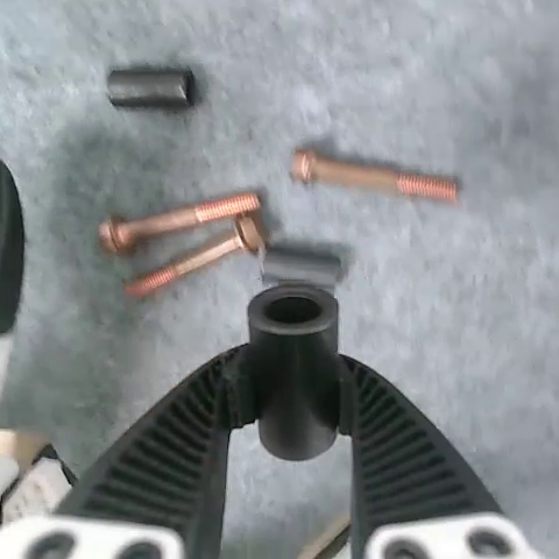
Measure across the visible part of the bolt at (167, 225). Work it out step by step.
Physical size ≈ 7.1 cm
Opposite edges: (99, 238), (255, 210)
Size in pixels = √((255 - 99)² + (238 - 210)²) = 158 px
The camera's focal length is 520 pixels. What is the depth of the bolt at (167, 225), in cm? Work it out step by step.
Depth = focal length × physical size / size in pixels = 520 × 7.1 / 158 = 23.4 cm
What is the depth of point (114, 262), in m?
0.257
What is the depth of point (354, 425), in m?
0.105
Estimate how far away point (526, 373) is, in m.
0.255
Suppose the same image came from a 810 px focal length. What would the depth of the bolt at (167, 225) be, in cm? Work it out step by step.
Depth = focal length × physical size / size in pixels = 810 × 7.1 / 158 = 36.4 cm
